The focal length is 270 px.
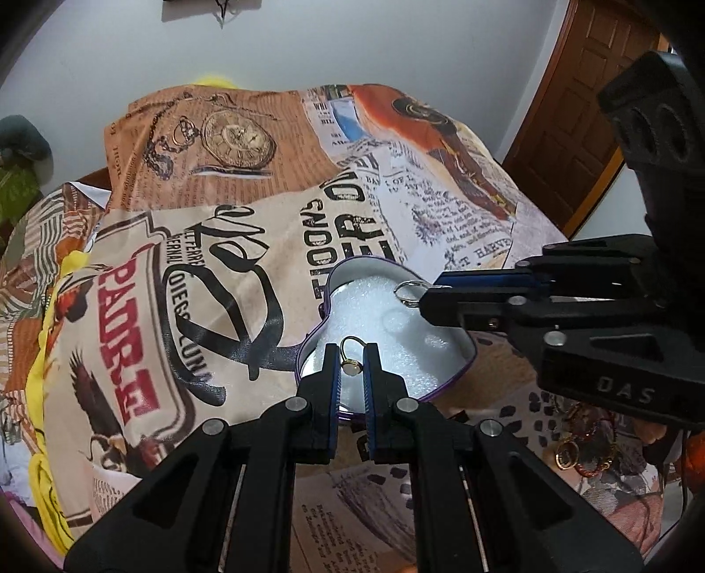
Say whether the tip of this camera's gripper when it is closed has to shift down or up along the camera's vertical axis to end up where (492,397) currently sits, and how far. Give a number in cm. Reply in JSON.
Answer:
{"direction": "down", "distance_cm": 3.3}

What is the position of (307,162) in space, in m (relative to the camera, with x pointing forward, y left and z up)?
(0.413, 0.075, 0.201)

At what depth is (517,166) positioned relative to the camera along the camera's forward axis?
1706mm

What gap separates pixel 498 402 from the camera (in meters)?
0.13

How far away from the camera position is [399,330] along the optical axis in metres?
0.16

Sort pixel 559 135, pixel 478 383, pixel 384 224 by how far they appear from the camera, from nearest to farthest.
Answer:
pixel 478 383 < pixel 384 224 < pixel 559 135

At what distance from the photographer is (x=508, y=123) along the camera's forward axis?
1609mm

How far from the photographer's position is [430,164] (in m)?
0.37

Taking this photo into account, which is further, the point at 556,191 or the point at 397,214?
the point at 556,191

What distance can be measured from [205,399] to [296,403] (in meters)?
0.09

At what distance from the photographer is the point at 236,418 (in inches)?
5.23

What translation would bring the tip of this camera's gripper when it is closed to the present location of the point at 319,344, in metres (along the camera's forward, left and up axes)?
(0.016, 0.018, 0.001)

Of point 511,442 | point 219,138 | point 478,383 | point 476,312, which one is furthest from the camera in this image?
point 219,138

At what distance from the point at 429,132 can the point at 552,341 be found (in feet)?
1.82

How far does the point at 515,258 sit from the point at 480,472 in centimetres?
20.5

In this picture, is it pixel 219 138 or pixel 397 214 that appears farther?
pixel 219 138

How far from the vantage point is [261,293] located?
17.6 cm

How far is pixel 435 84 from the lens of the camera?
1.21m

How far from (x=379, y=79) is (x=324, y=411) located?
4.942 feet

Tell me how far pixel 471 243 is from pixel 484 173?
31.3 cm

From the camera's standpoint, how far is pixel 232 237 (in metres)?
0.22

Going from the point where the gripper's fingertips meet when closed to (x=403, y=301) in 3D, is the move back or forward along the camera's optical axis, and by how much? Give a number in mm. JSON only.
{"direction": "forward", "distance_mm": 27}

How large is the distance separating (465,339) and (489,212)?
0.731 ft

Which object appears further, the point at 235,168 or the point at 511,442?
the point at 235,168

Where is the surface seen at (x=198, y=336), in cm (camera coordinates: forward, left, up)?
(14.7, 9.6, -3.2)

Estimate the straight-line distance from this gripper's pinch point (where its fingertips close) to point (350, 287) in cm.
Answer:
5.3

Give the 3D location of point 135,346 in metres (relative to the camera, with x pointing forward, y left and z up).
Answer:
(0.123, 0.134, -0.038)
